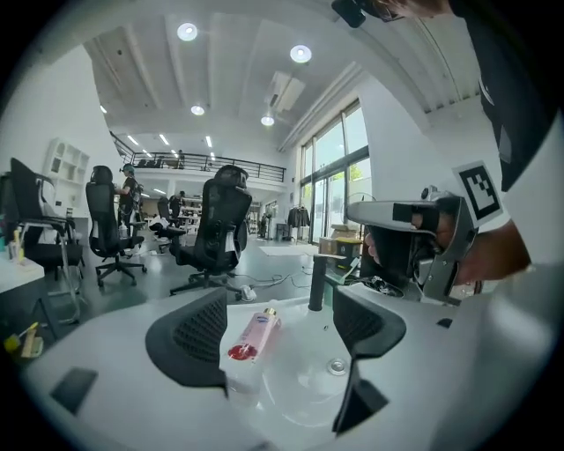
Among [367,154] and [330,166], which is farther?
[330,166]

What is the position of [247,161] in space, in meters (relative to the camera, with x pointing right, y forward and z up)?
(-1.675, 5.998, 3.002)

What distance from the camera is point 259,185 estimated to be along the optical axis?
249.77 inches

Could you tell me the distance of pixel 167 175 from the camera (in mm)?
4321

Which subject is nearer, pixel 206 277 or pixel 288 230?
pixel 206 277

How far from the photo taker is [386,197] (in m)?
2.299

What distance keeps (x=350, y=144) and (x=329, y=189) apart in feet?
5.568

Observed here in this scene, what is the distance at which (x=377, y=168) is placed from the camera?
8.013ft

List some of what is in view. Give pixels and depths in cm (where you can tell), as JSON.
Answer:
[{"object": "drain", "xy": [336, 366]}, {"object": "bottle", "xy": [256, 334], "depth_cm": 22.9}]

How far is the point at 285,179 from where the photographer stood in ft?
22.870

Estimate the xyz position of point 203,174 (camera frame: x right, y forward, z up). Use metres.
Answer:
(-3.277, 4.920, 2.043)

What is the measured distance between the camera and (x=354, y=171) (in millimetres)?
3508

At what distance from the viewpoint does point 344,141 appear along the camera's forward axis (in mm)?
3690

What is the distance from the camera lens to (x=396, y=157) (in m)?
2.004

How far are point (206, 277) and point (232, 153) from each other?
6.267 metres

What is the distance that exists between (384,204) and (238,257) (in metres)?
1.239

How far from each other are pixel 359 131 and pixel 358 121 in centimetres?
36.4

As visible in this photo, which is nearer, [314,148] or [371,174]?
[371,174]
